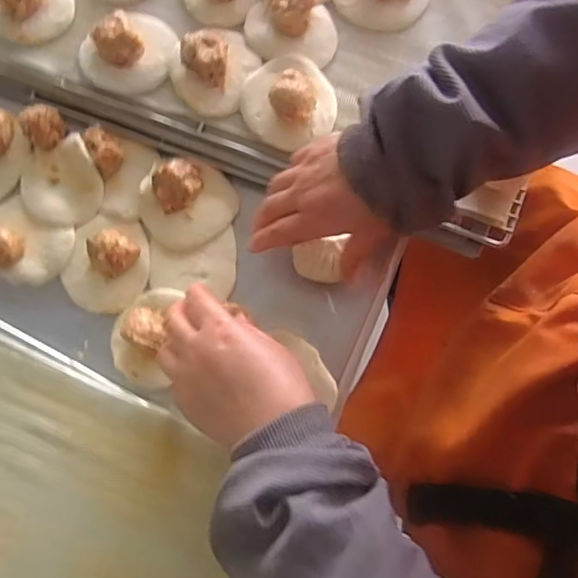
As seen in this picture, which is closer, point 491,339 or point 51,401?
point 51,401

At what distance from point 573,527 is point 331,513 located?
214 mm

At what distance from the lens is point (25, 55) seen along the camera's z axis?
1.764 feet

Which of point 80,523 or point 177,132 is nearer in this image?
point 80,523

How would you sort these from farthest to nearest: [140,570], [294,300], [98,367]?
[294,300]
[98,367]
[140,570]

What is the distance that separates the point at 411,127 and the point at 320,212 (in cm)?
9.7

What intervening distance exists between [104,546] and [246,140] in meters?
0.358

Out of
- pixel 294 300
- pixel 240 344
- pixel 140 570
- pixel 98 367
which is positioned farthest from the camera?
pixel 294 300

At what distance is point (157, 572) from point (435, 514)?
0.786ft

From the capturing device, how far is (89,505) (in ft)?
1.342

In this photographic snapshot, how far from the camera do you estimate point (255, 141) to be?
0.508 metres

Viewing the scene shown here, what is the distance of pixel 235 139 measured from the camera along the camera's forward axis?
20.11 inches

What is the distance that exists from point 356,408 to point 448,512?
0.230 meters

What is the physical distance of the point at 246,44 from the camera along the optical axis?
20.72 inches

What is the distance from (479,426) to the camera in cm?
46.1

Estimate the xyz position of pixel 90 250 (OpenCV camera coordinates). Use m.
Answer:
(-0.180, -0.035, 0.495)

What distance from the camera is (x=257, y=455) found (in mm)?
313

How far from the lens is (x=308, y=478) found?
0.966 ft

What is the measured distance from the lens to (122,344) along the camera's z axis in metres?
0.490

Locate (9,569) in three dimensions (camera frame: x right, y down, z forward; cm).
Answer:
(-20.3, 20.4, 39.6)

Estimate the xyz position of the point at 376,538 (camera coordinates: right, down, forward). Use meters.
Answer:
(0.045, 0.128, 0.280)

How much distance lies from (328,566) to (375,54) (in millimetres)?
447
